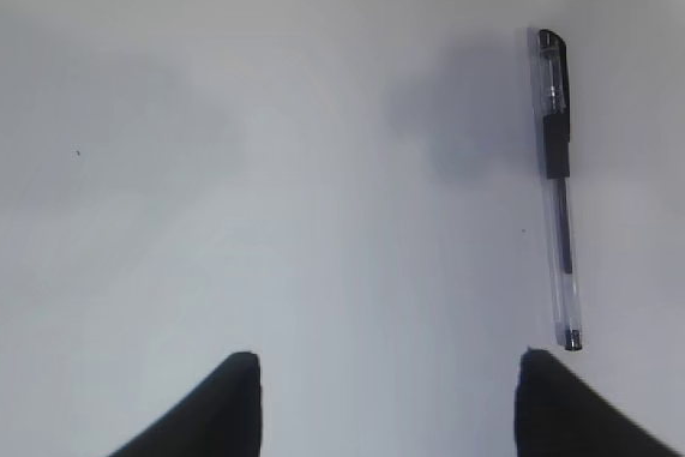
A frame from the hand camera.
Input: What's the range from the camera to the pen @ 552,50?
Output: about 27.3 cm
Input: Compute the lateral displacement of the pen @ 552,50 from the center of the fingertips.
Output: 7.7 cm to the right
Input: In the robot's wrist image, does the tool tip move up or down to aim at the pen @ 552,50?
Output: up
